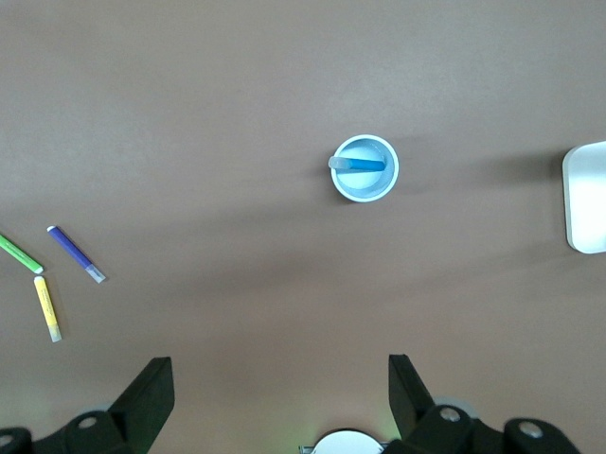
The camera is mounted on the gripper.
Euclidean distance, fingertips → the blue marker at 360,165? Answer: 39.7 cm
